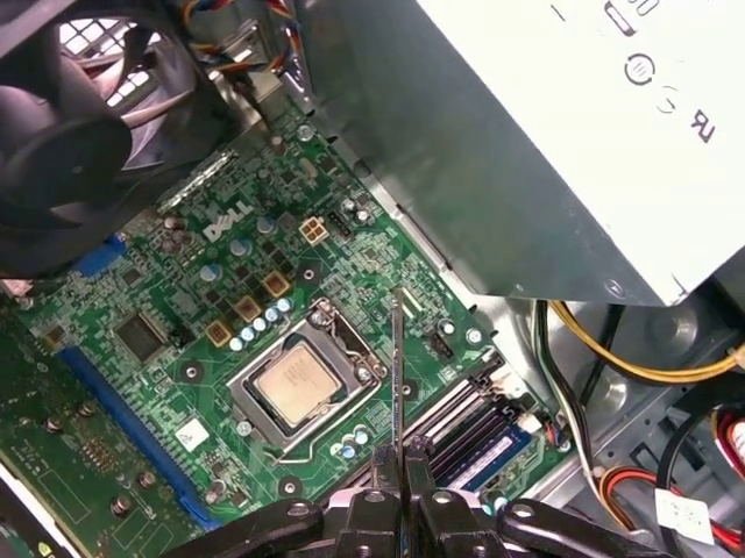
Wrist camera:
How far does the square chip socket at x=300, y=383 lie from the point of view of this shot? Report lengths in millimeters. About 223 mm.
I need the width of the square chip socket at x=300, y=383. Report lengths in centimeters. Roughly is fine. Best guess: 5 cm.
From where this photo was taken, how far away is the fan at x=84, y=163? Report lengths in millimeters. 130 mm or so.
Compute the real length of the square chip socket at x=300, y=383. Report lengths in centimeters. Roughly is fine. Estimated 7 cm.
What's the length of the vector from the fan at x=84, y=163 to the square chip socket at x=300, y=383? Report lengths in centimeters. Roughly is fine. It comes to 13 cm.
